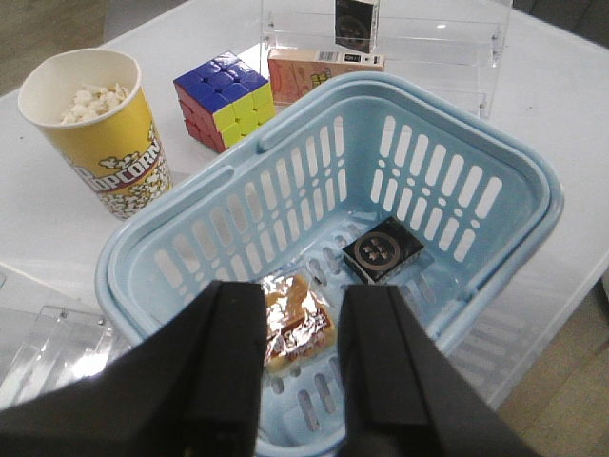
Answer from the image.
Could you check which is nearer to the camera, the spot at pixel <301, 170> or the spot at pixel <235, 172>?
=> the spot at pixel <235, 172>
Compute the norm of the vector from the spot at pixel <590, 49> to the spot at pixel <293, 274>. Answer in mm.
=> approximately 603 mm
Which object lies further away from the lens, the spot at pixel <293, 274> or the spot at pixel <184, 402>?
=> the spot at pixel <293, 274>
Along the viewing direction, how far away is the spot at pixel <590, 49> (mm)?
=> approximately 724 mm
